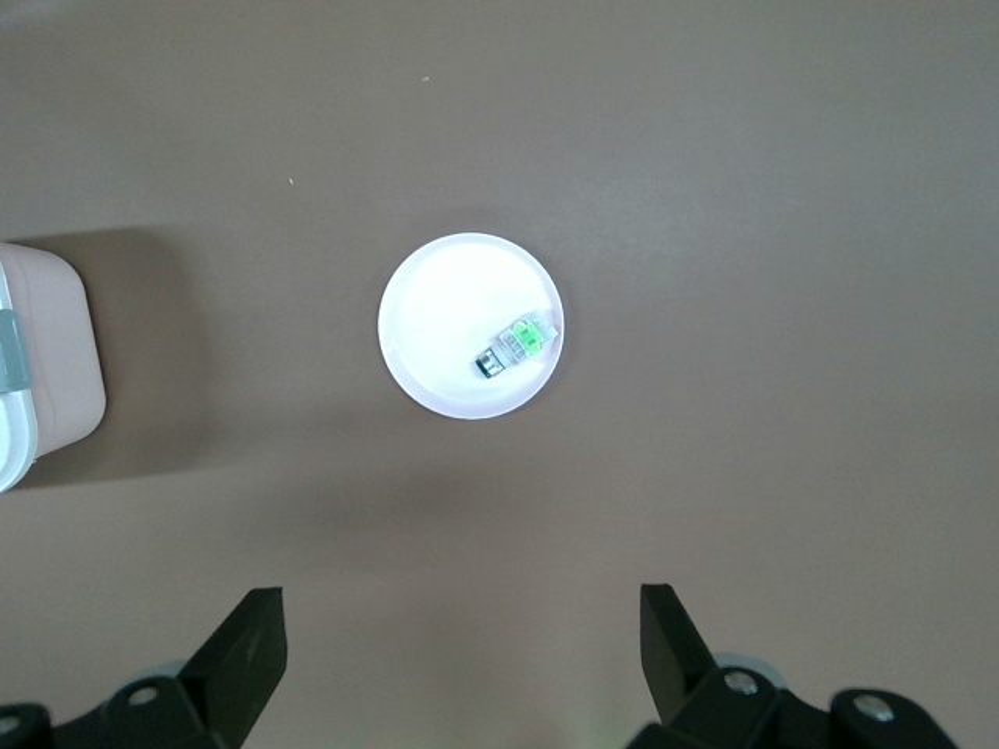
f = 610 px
How wide must the gripper open to fit around the pink plate at pixel x=453, y=298?
18.5 centimetres.
Estimate the camera's range to the pink plate at pixel x=453, y=298.
60.7 centimetres.
